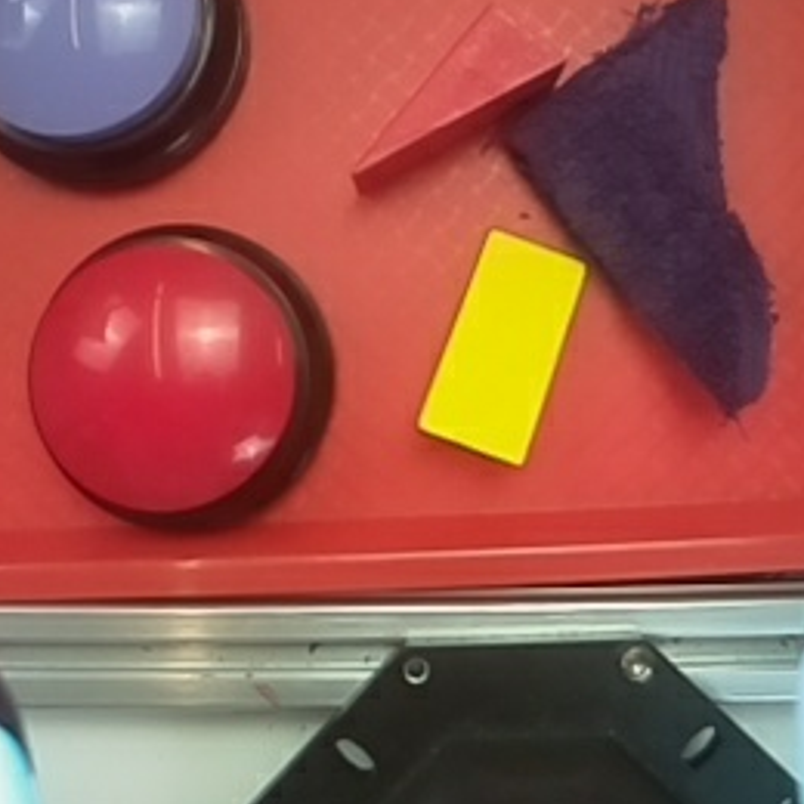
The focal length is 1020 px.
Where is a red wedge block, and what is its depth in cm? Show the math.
Pixel: (459, 100)
Endpoints: (373, 194), (539, 28)
Size in pixels = sqrt((539 - 373)**2 + (194 - 28)**2) = 235 px
True size ~ 6.6 cm
Depth = focal length * true size / size in pixels = 1020 * 6.6 / 235 = 28.6 cm
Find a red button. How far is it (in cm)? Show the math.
Pixel: (171, 375)
Endpoints: (67, 475), (264, 278)
Size in pixels = sqrt((264 - 67)**2 + (475 - 278)**2) = 279 px
True size ~ 7.4 cm
Depth = focal length * true size / size in pixels = 1020 * 7.4 / 279 = 27.1 cm
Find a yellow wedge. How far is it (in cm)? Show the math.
Pixel: (505, 347)
Endpoints: (467, 450), (544, 244)
Size in pixels = sqrt((544 - 467)**2 + (450 - 244)**2) = 220 px
True size ~ 6.3 cm
Depth = focal length * true size / size in pixels = 1020 * 6.3 / 220 = 29.2 cm
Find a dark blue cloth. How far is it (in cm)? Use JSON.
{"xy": [663, 187], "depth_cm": 28.5}
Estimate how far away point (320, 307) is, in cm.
29.5
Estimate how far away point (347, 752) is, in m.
0.27
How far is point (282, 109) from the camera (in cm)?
30.1
